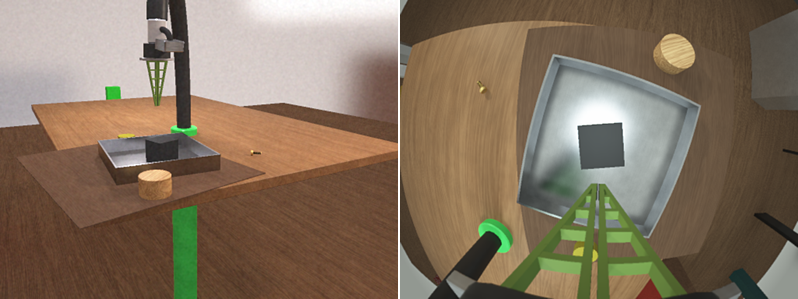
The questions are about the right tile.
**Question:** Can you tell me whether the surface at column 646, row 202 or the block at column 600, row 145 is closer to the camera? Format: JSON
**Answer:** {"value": "block at column 600, row 145"}

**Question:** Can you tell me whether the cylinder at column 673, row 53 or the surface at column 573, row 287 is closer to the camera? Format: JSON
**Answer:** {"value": "cylinder at column 673, row 53"}

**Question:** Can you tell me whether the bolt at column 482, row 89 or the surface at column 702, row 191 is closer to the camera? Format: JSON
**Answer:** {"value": "bolt at column 482, row 89"}

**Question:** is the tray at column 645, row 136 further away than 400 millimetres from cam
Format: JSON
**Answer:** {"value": false}

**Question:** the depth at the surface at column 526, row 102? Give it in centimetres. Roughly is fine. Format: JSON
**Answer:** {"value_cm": 26}

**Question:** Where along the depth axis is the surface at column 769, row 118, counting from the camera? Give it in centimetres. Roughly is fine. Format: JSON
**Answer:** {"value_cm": 98}

